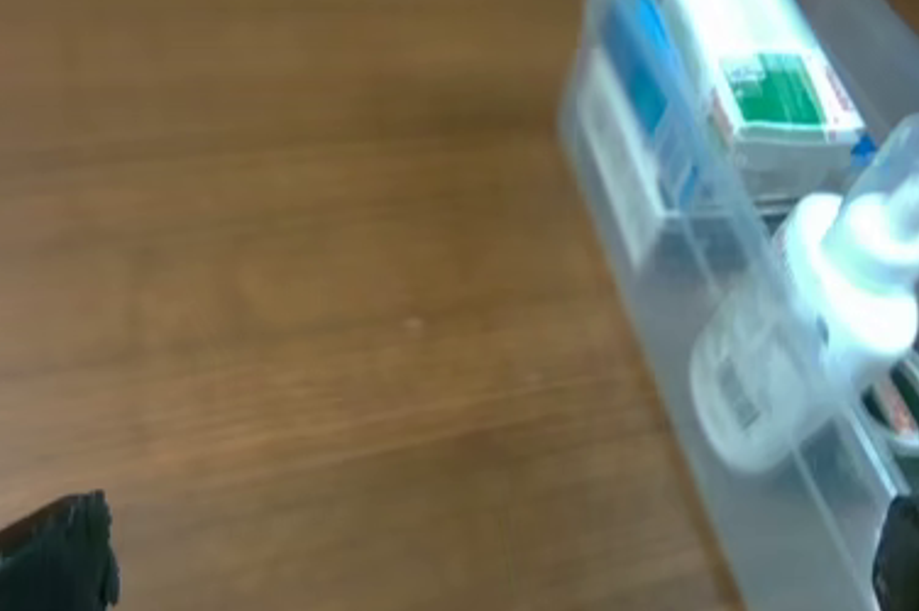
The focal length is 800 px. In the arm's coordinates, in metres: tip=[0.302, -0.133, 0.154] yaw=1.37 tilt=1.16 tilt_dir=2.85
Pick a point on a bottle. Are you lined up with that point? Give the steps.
Bottle: at (859, 243)
Where the gripper would land if lowered straight down: below the picture
Gap right in the picture ≈ 0.119 m
Gap up in the picture ≈ 0.116 m
Picture right, in the arm's axes = (cos(yaw), sin(yaw)) = (cos(1.37), sin(1.37)) = (0.199, 0.980)
Picture up, in the arm's axes = (-sin(yaw), cos(yaw)) = (-0.980, 0.199)
Move = gap right · picture right + gap up · picture up = 0.119 · (0.199, 0.980) + 0.116 · (-0.980, 0.199) = (-0.090, 0.140) m
New position = tip + move = (0.302, -0.133) + (-0.090, 0.140) = (0.212, 0.007) m
Length of the move = √((-0.090)² + 0.140²) = 0.166 m
Lined up (within 0.02 m)? 0.166 ≥ 0.02, so no
